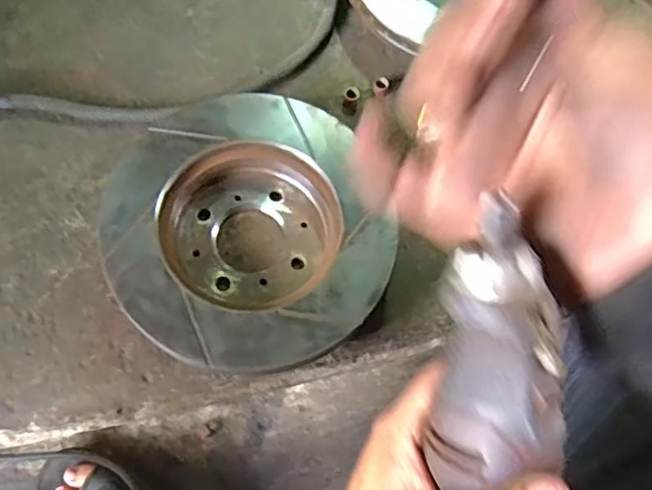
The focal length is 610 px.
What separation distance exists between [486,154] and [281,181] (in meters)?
0.366

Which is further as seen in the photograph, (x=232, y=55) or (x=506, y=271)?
(x=232, y=55)

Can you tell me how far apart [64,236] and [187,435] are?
0.292 metres

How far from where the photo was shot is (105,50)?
0.632 meters

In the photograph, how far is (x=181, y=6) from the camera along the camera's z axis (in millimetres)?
659

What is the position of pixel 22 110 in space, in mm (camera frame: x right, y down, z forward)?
(-298, -132, 590)

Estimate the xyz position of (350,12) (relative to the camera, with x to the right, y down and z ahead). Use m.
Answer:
(0.024, -0.242, 0.664)

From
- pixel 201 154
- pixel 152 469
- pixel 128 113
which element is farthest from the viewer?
pixel 152 469

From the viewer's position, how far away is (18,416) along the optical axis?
490mm

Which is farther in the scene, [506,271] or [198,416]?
[198,416]

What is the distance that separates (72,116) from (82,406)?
0.934ft

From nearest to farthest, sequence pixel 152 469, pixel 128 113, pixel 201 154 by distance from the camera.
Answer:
pixel 201 154, pixel 128 113, pixel 152 469

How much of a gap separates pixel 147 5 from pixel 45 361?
0.389 metres

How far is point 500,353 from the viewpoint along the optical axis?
0.201 metres

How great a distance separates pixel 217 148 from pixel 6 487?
47.7 centimetres

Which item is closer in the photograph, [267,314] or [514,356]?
[514,356]

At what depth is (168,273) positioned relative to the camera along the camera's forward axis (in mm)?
503

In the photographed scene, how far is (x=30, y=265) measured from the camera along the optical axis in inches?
21.26

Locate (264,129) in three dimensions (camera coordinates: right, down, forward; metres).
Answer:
(-0.057, -0.105, 0.564)

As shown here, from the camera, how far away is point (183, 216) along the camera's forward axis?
55.9 cm

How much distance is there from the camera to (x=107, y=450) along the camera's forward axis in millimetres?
686

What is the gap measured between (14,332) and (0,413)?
71mm

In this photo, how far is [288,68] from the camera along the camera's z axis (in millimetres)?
644
